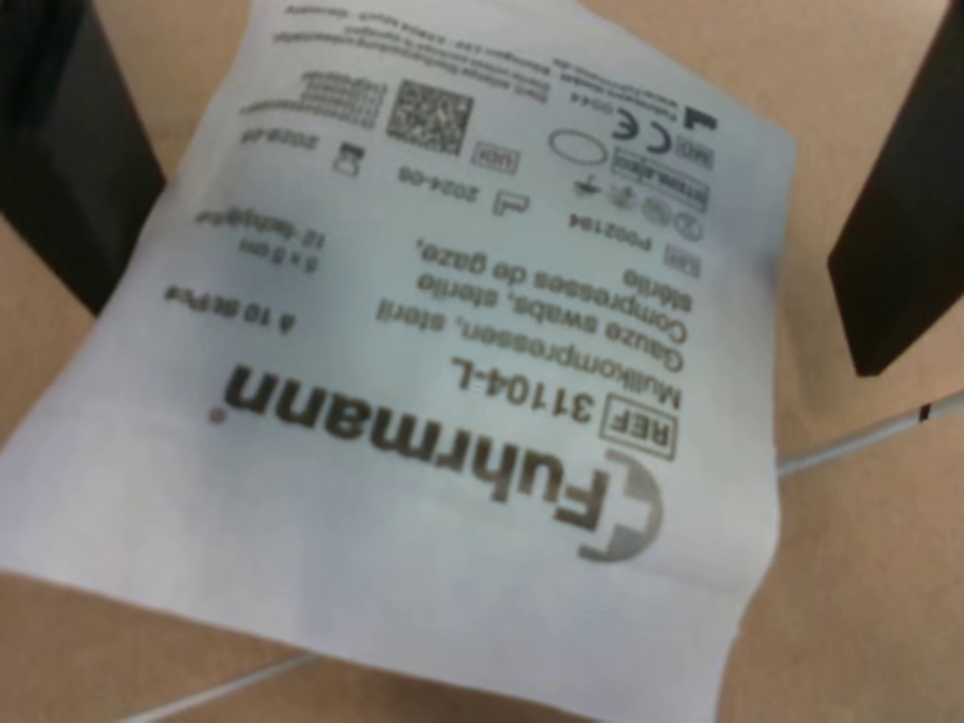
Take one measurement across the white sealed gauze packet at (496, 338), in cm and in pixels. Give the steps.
Actual size ≈ 6.6 cm
Edges: (137, 245), (772, 411)
Size in pixels = √((772 - 137)² + (411 - 245)²) = 656 px
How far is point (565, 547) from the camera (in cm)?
7.8
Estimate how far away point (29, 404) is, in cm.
10.6
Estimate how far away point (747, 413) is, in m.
0.090
